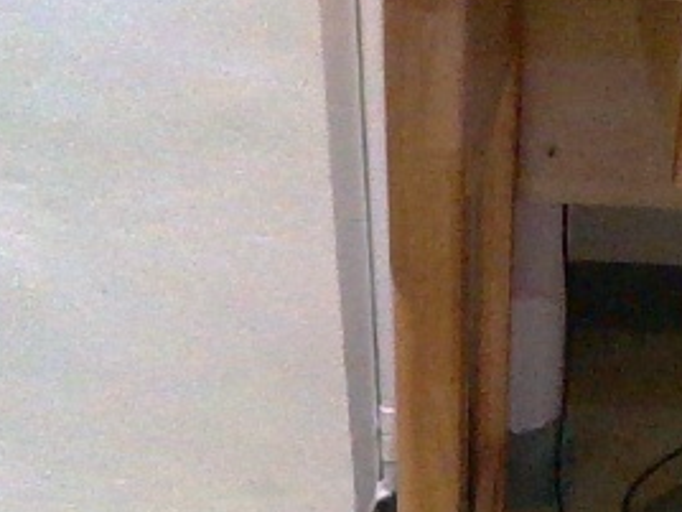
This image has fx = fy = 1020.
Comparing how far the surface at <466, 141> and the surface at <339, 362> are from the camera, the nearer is the surface at <466, 141>.
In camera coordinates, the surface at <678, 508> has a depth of 112.9 cm.
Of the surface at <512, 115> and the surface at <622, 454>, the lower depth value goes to the surface at <512, 115>.
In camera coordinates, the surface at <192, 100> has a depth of 81.7 cm.
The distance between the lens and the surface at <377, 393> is 93.6 cm.
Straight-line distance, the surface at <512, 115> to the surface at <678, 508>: 53.2 cm.
